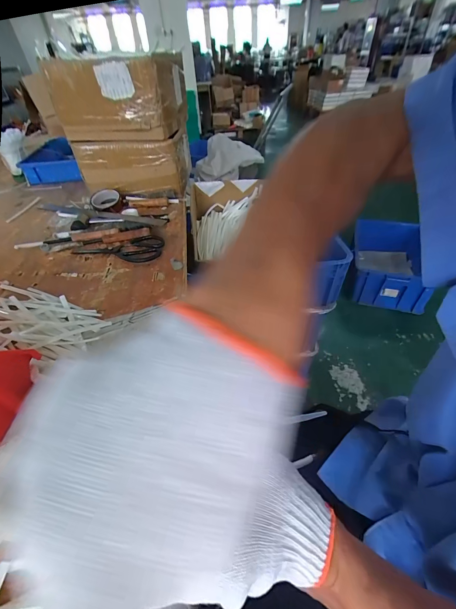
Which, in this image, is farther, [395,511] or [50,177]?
[50,177]

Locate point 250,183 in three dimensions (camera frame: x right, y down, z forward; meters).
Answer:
(0.085, -0.453, 1.002)

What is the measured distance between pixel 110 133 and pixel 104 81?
157 millimetres

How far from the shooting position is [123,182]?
38.43 inches

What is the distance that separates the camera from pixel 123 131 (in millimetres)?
887

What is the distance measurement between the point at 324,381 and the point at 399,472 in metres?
0.95

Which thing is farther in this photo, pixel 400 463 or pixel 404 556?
pixel 400 463

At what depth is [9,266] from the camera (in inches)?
26.37

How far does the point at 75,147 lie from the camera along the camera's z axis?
0.88 m

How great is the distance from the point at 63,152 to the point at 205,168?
142.0cm

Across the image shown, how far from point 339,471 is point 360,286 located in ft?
4.48

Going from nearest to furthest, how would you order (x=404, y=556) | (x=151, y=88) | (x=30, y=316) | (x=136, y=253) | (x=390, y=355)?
(x=404, y=556) → (x=30, y=316) → (x=136, y=253) → (x=151, y=88) → (x=390, y=355)

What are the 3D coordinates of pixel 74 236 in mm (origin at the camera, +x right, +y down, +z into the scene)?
(-431, -189, 749)

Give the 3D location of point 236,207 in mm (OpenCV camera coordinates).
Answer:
(34, -381, 1047)

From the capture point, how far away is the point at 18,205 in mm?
1009

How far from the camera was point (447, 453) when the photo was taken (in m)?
0.26

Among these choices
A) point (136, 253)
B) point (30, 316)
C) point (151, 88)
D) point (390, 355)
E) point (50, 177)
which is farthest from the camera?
point (390, 355)

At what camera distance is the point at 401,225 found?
198.2 centimetres

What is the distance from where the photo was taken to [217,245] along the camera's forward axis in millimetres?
954

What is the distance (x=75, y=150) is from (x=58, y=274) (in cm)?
51.9

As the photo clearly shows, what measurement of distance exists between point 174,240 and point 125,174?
0.42 m

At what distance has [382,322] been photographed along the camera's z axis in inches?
63.96

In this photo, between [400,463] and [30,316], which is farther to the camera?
[30,316]
